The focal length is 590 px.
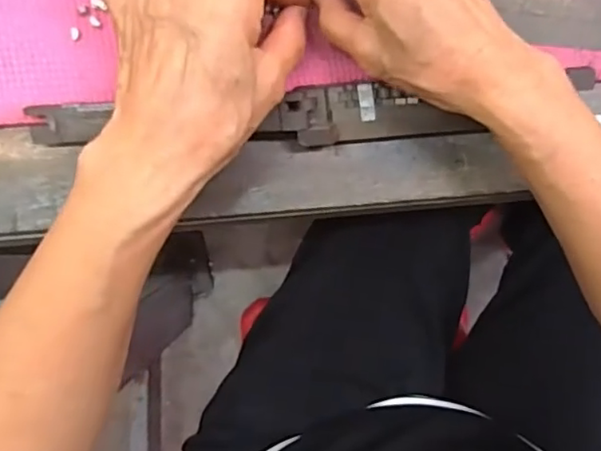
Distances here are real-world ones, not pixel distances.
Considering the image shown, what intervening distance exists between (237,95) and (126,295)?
11.1 centimetres

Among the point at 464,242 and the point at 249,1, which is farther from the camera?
the point at 464,242

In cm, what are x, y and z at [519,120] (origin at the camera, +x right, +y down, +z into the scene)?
(10.6, -5.0, 26.9)

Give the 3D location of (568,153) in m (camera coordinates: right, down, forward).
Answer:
(0.131, -0.035, 0.269)

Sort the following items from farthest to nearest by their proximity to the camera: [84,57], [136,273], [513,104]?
[84,57], [136,273], [513,104]

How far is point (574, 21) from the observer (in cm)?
33.7

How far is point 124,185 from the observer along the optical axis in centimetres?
28.4

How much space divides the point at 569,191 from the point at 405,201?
4.13 inches

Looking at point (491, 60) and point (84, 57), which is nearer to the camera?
point (491, 60)

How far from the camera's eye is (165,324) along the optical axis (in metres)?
0.927

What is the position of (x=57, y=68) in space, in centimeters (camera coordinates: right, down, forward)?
(-12.7, -8.5, 35.5)

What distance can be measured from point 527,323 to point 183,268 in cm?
65.5

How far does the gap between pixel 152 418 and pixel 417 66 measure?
756 mm

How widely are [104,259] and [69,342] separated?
4.3 cm

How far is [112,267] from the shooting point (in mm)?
288

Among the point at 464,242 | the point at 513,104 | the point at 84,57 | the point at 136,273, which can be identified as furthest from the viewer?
the point at 464,242

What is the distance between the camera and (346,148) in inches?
13.99

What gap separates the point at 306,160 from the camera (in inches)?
14.18

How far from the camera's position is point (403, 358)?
47.3 cm

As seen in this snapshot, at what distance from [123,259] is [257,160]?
10.7 cm

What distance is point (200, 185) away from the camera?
296mm

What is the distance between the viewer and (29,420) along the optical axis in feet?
0.968
